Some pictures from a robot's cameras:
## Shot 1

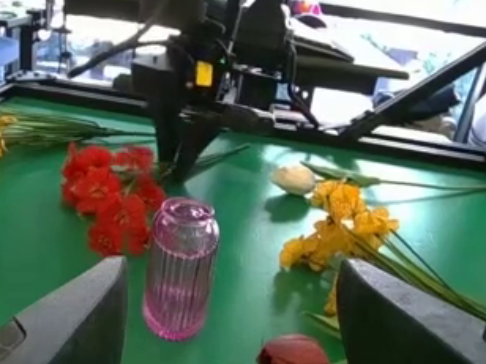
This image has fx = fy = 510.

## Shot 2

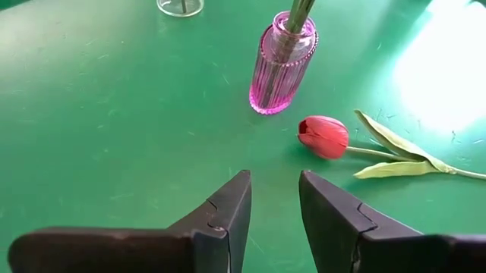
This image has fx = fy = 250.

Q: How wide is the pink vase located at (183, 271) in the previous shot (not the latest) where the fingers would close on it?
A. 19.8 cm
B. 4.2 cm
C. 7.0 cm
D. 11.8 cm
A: B
